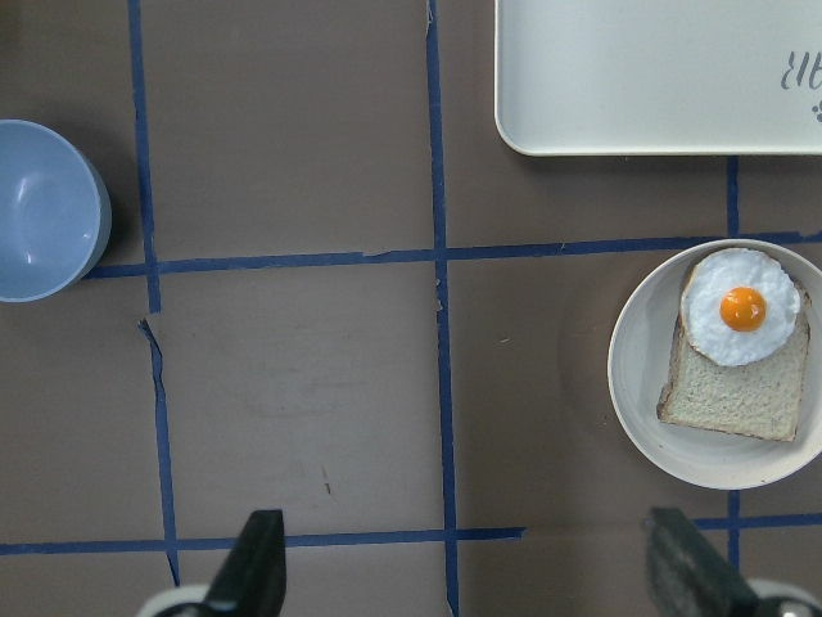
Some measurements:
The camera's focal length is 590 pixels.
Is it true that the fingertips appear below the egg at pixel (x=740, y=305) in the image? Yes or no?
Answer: yes
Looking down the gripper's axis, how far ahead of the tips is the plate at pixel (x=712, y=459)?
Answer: 32.0 centimetres
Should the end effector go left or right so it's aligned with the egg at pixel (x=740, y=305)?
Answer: right
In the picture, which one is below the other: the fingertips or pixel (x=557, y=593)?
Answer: pixel (x=557, y=593)
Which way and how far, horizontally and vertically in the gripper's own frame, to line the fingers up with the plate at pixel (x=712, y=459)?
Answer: 23.3 centimetres to the right, 10.0 centimetres down
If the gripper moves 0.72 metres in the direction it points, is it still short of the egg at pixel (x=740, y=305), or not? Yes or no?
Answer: no
